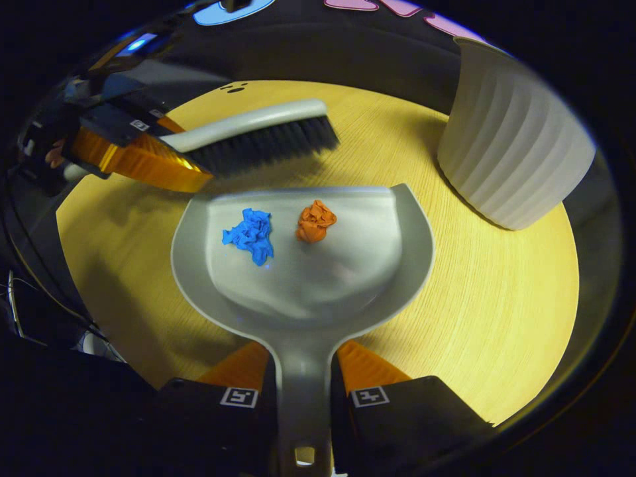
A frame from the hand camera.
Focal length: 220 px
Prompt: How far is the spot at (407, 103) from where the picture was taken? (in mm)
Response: 370 millimetres

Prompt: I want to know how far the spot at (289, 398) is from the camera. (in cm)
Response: 7.5 centimetres

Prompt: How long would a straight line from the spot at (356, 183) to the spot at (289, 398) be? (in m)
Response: 0.211 metres

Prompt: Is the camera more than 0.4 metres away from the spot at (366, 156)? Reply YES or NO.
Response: NO

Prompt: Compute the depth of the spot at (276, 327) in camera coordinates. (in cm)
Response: 13.1 centimetres

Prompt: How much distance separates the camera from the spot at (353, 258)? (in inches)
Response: 6.2 inches

